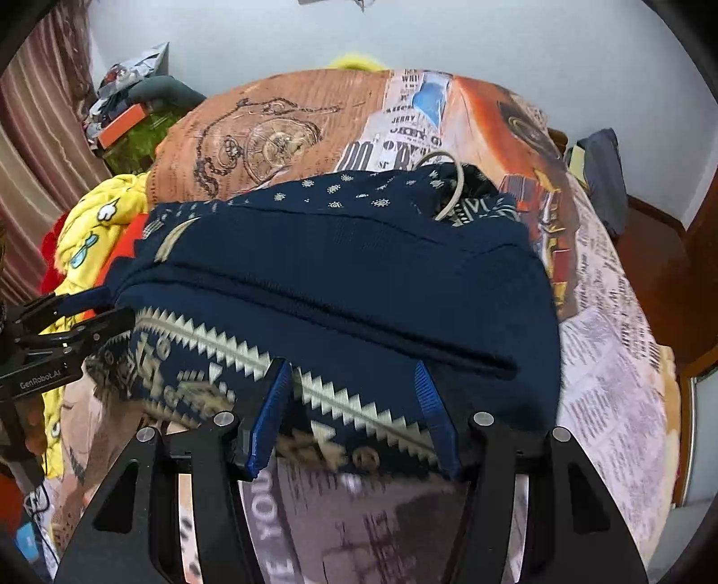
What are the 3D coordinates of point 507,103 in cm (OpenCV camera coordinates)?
(28.6, -35.2, 35.0)

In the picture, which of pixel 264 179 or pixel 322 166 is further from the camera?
pixel 264 179

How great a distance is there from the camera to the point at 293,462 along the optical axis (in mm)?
132

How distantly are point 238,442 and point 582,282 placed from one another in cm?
29.8

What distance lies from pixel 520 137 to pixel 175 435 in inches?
19.84

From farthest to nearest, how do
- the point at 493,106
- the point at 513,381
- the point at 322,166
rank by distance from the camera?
the point at 493,106
the point at 322,166
the point at 513,381

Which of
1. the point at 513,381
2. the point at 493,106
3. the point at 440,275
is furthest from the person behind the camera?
the point at 493,106

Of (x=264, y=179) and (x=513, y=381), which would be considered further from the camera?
(x=264, y=179)

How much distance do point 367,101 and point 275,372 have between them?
17.97 inches

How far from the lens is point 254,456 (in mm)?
63

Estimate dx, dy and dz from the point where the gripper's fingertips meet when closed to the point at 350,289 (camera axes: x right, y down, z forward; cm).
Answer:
(-0.1, -4.0, 0.1)

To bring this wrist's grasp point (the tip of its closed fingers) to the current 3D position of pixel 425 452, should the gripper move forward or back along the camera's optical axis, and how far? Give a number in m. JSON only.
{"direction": "back", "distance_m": 0.027}

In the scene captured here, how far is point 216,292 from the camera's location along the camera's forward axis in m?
0.134

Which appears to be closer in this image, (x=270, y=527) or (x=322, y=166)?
(x=270, y=527)

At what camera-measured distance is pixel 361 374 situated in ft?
0.378

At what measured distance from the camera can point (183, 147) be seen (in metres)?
0.370

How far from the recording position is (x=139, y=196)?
37.9cm

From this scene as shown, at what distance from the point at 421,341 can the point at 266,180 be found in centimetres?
36.2

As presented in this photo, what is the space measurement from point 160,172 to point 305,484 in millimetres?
513

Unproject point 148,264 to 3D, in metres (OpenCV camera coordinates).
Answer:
(-0.131, -0.021, 0.144)

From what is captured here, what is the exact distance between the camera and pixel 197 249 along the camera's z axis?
13.9 cm

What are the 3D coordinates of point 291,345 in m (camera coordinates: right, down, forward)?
(-0.027, 0.022, 0.122)

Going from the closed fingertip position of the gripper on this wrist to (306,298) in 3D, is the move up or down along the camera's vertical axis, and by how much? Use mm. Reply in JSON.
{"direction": "up", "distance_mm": 36}

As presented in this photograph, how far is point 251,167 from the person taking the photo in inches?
15.46

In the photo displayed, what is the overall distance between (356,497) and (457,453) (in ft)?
0.288

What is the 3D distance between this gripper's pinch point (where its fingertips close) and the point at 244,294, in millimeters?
66

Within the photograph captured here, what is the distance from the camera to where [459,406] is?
0.079 m
